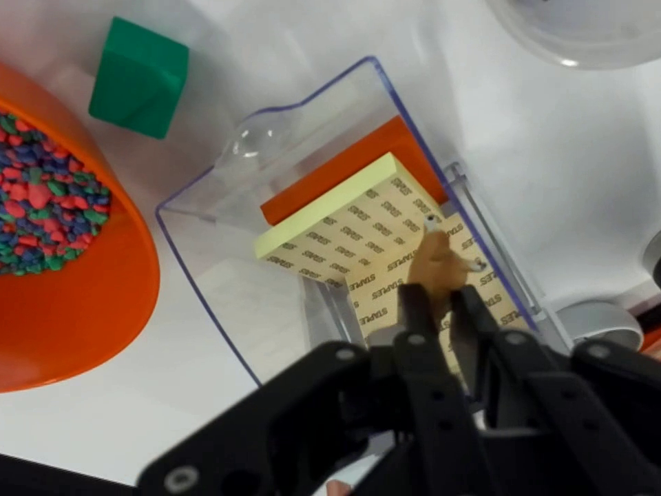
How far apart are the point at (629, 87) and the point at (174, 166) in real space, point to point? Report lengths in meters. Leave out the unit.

0.237

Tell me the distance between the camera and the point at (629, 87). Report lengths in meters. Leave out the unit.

0.258

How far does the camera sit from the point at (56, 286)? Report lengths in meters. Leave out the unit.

0.267

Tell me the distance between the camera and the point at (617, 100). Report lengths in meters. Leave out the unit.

0.263

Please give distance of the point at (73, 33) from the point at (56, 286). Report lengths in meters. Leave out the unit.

0.128

